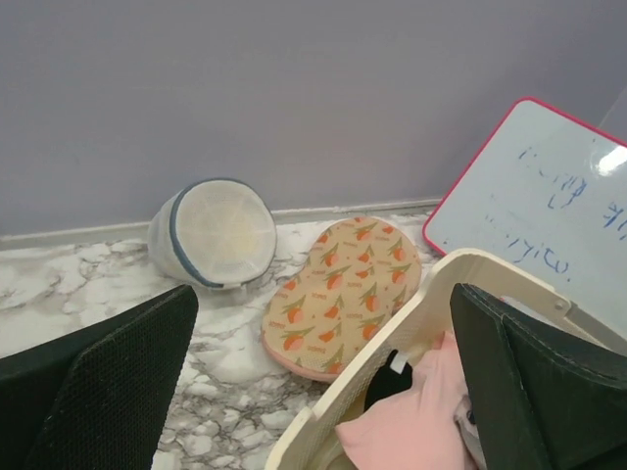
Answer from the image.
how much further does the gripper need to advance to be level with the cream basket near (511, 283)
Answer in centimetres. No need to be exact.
20 cm

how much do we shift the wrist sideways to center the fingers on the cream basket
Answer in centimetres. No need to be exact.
21 cm to the right

